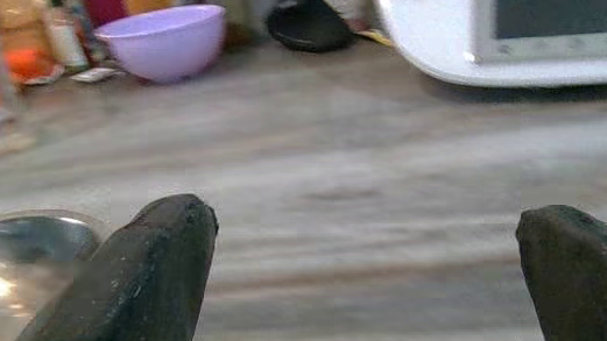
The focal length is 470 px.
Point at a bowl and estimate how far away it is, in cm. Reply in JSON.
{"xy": [167, 44], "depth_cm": 48.8}
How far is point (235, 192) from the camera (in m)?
0.291
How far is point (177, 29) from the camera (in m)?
0.480
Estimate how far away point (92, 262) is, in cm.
7.1
